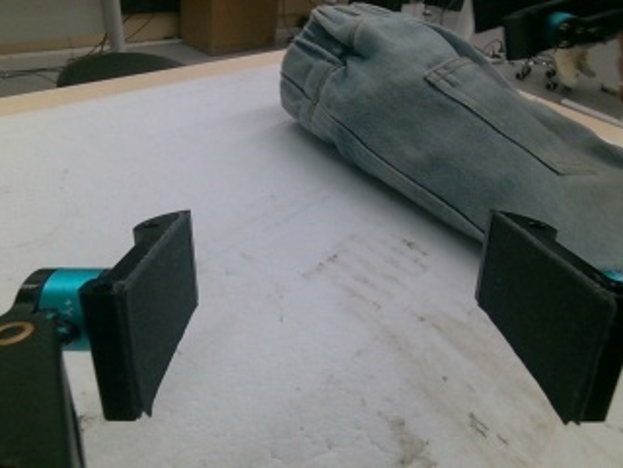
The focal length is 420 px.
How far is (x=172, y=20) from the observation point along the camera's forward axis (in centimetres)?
245.9

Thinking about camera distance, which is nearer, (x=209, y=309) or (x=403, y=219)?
(x=209, y=309)

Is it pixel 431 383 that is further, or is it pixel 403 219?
pixel 403 219

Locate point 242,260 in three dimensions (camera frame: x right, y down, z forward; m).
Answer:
(-0.035, 0.013, 0.215)

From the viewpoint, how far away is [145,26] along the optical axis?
2.350m

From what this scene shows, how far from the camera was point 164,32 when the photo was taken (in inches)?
96.83

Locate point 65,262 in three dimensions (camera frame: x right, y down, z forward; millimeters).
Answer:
(-117, 13, 197)

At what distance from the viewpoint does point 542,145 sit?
0.247 meters

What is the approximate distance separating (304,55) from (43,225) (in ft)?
0.654

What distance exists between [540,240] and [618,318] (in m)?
0.023

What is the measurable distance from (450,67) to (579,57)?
301.9 cm

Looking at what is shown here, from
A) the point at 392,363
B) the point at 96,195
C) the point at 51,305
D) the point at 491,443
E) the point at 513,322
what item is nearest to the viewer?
the point at 51,305

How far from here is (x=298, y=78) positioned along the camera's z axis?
303 millimetres

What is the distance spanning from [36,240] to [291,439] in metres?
0.157

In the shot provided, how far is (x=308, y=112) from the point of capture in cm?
30.2

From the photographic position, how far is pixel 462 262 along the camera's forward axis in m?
0.241

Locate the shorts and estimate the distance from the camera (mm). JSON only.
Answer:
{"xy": [433, 117], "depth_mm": 254}

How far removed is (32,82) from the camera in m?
1.800
